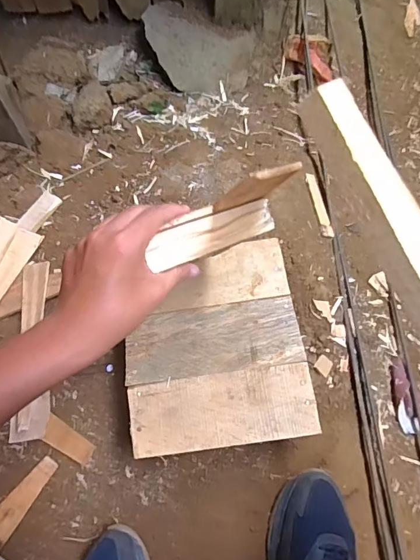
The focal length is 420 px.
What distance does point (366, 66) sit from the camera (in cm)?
102.4

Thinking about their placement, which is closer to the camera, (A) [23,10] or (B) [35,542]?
(B) [35,542]

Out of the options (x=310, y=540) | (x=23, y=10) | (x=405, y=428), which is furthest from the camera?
(x=23, y=10)

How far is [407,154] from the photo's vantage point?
3.127 ft

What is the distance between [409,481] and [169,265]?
20.82 inches

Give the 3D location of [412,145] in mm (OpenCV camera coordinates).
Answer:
(462, -308, 972)

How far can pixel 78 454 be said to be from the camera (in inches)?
24.56

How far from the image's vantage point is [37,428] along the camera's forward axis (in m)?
0.64

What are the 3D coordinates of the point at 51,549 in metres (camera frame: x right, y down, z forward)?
(-0.228, 0.386, 0.611)

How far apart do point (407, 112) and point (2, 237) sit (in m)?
0.94

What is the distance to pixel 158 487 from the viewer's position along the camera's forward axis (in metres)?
0.59

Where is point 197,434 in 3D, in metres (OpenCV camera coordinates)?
(-0.015, 0.190, 0.525)

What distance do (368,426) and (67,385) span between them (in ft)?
1.53

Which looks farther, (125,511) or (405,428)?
(405,428)

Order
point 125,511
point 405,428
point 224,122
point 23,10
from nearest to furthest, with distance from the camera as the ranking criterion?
point 125,511, point 405,428, point 224,122, point 23,10

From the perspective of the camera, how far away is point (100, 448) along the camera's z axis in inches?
24.52

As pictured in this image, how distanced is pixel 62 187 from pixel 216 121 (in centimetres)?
34.0

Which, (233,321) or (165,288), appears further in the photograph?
(233,321)

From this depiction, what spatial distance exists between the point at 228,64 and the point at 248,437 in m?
0.80

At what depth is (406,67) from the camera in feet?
3.49

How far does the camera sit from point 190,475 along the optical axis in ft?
1.92

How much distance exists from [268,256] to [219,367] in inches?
6.80

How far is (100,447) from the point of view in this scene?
0.62 m
